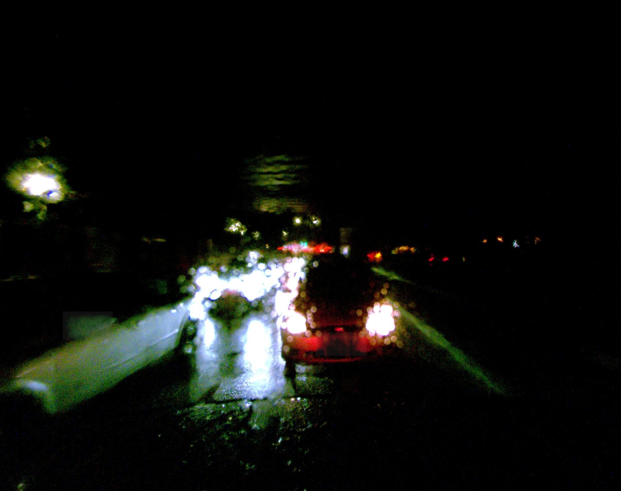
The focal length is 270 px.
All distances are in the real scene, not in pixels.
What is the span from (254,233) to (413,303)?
71.2m

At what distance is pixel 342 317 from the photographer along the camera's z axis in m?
3.75

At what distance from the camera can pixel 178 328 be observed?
4.24 m

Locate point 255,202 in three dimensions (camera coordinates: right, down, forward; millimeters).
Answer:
(-3466, -2800, 18337)

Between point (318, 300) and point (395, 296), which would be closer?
point (318, 300)

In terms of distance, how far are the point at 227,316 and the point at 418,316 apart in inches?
214

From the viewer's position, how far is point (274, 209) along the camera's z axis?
21.3 meters

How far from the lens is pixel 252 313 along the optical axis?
326 inches

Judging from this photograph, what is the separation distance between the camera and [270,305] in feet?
30.6

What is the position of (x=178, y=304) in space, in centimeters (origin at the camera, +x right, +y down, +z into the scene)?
(-206, 93, 451)

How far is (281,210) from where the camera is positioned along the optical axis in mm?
21245

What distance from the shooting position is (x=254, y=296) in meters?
8.62

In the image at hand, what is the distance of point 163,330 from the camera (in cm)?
391

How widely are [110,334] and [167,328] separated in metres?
0.99

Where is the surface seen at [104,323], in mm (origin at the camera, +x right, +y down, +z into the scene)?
(-2006, 766, 2889)

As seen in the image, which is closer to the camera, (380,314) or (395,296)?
(380,314)

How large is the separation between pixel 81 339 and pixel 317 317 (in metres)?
2.41

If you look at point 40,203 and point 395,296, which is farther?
point 395,296

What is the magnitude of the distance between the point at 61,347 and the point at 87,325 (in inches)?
9.5

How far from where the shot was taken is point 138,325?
11.5 feet

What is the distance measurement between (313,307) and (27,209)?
5.16 m

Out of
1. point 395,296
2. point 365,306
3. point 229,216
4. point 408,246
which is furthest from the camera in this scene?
point 408,246

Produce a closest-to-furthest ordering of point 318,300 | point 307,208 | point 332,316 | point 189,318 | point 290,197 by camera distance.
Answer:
point 332,316, point 189,318, point 318,300, point 290,197, point 307,208
